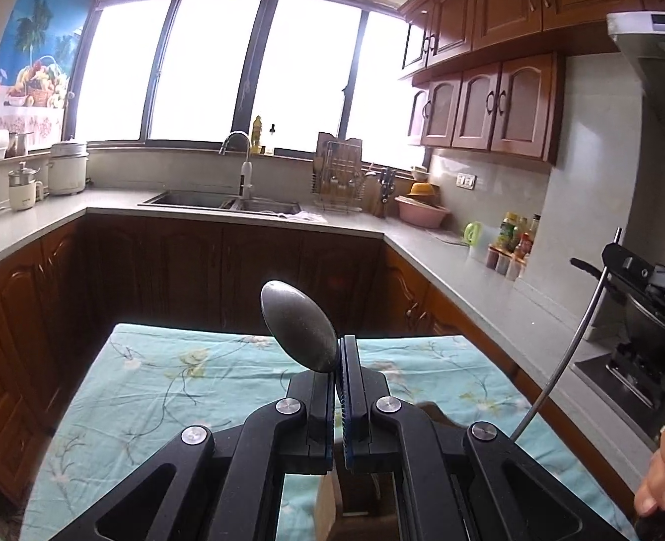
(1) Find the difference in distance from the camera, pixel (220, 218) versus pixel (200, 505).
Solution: ~114.2 centimetres
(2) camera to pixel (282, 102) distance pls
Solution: ~170.3 centimetres
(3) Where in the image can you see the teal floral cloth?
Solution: (173, 383)
